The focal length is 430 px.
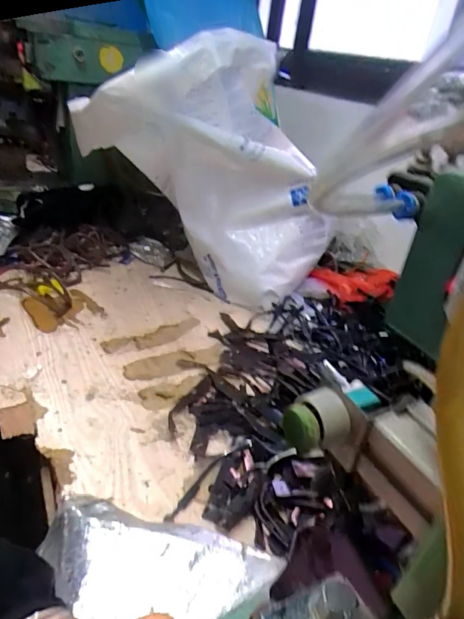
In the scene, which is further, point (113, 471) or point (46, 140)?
point (46, 140)

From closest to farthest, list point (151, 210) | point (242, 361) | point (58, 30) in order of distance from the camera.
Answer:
point (242, 361)
point (58, 30)
point (151, 210)

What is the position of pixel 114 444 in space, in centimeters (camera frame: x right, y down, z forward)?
(-15.0, 17.2, 55.1)

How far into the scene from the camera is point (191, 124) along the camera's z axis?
0.721m

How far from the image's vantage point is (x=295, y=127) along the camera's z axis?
3.717 ft

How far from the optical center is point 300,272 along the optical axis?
88.3 centimetres

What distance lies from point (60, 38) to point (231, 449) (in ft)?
2.722

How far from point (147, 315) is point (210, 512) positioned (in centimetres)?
42.3

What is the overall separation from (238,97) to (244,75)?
0.056 metres

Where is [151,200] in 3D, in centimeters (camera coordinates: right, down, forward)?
(-21.2, -28.6, 113.4)

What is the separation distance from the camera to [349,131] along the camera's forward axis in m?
1.149

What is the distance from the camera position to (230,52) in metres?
0.636

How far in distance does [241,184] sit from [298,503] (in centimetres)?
58.9

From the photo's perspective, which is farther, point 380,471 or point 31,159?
point 31,159

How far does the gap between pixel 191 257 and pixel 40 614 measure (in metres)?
0.824

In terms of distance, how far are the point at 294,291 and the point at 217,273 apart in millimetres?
168

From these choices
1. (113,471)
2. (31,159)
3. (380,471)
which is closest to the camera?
(380,471)

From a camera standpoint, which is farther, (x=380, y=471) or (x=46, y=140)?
(x=46, y=140)

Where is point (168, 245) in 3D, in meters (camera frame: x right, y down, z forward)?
(-0.151, -0.153, 1.029)

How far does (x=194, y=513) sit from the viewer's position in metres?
0.488

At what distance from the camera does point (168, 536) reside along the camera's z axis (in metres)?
0.431

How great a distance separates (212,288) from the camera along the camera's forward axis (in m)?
0.932

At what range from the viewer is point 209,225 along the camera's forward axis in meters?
0.969
